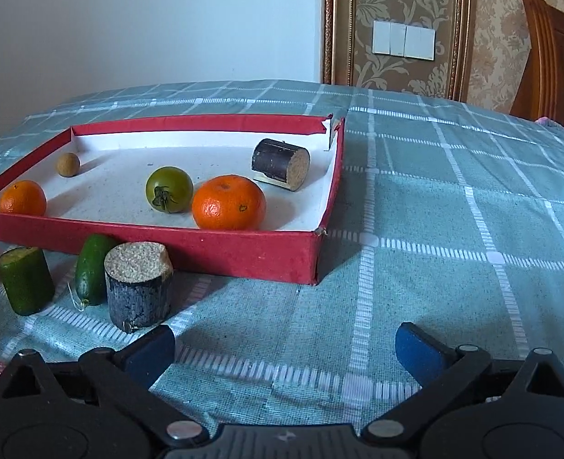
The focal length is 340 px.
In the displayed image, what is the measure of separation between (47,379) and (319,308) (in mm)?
133

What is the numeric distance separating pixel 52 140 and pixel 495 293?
0.449 metres

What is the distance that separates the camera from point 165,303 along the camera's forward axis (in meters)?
0.159

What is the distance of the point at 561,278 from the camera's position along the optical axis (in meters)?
0.180

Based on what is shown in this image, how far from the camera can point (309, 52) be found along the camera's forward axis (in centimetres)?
85.5

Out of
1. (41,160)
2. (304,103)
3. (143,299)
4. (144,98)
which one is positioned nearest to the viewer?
(143,299)

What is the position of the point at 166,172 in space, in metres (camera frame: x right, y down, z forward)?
(-0.082, -0.041, 0.232)

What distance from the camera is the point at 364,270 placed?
195 millimetres

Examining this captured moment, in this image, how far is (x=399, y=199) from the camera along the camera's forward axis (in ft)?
0.857

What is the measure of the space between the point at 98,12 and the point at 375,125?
2.872 ft

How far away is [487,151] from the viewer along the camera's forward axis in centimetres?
36.4

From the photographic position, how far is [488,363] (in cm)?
7.3

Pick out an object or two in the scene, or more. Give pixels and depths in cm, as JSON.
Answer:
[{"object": "dark stub", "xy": [137, 283], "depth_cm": 14.4}, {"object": "small longan", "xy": [68, 165], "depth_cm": 29.7}, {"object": "green tomato", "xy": [168, 188], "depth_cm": 22.7}, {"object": "red box", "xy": [243, 253], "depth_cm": 17.5}]

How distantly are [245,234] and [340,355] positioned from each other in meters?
0.073

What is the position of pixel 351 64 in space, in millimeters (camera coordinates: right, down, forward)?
(176, -424, 798)

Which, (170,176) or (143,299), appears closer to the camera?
(143,299)

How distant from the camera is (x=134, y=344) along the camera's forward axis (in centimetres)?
9.8

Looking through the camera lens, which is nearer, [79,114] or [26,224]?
[26,224]
